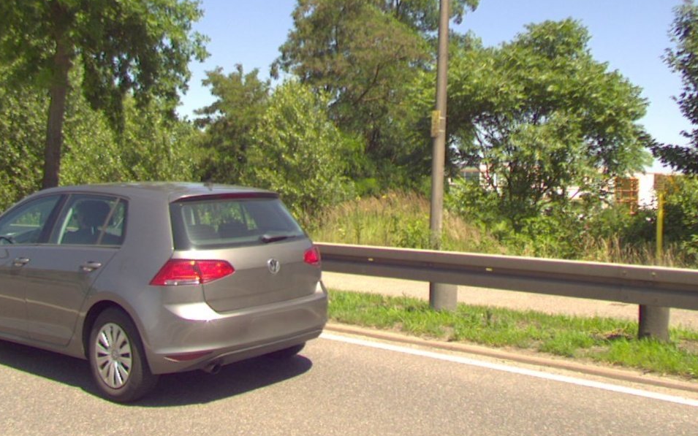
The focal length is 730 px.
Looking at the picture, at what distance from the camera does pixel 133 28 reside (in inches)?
461

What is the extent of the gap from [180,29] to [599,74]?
930 cm

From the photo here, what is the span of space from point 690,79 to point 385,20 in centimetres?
1639

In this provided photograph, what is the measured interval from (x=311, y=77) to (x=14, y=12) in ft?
49.3

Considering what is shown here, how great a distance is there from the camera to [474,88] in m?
16.2

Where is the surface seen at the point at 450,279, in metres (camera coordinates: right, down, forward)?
(0.93, 0.55, 6.89)

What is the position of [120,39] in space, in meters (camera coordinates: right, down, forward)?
(-4.38, -3.32, 13.55)

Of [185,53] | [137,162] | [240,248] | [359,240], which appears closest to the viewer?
[240,248]

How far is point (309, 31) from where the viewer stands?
81.1 feet

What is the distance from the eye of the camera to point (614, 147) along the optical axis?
678 inches

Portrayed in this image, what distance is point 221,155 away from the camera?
23990mm

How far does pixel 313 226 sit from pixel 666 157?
22.6 ft

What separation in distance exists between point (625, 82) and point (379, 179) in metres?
9.67

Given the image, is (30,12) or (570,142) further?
(570,142)

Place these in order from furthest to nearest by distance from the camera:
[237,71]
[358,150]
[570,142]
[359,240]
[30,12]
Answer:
1. [237,71]
2. [358,150]
3. [570,142]
4. [30,12]
5. [359,240]

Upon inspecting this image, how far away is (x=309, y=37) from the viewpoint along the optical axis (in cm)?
2410

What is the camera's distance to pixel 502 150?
52.5 ft

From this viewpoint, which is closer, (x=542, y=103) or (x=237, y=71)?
(x=542, y=103)

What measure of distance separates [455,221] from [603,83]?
5.94m

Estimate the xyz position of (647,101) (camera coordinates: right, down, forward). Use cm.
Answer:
(650, -247, 1615)

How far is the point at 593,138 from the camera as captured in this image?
56.7 feet

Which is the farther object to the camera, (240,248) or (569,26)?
(569,26)

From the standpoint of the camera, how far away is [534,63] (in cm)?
1643
